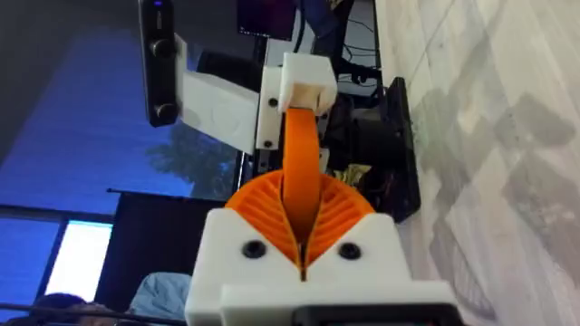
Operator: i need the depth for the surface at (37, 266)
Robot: About 2.1 m
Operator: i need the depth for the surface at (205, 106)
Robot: About 0.3 m
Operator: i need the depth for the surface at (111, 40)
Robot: About 2.7 m
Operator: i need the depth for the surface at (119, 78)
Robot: About 2.7 m
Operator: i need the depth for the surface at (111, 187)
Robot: About 2.4 m
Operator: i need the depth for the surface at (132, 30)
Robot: About 2.8 m
